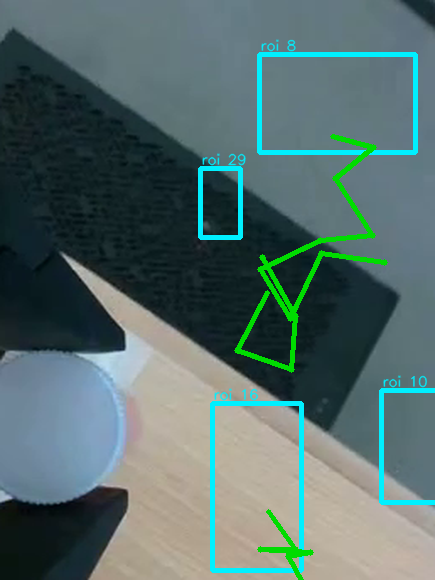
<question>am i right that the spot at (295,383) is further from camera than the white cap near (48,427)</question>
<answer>yes</answer>
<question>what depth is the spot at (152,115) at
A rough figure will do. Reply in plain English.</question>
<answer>Its depth is about 133 centimeters.</answer>
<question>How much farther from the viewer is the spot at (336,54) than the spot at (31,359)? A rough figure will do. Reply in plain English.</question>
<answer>142 centimeters.</answer>
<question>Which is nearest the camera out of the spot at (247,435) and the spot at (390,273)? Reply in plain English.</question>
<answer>Should be the spot at (247,435).</answer>
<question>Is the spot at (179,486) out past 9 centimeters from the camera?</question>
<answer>yes</answer>
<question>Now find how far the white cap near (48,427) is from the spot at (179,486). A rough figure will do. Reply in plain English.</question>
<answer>Around 14 centimeters.</answer>
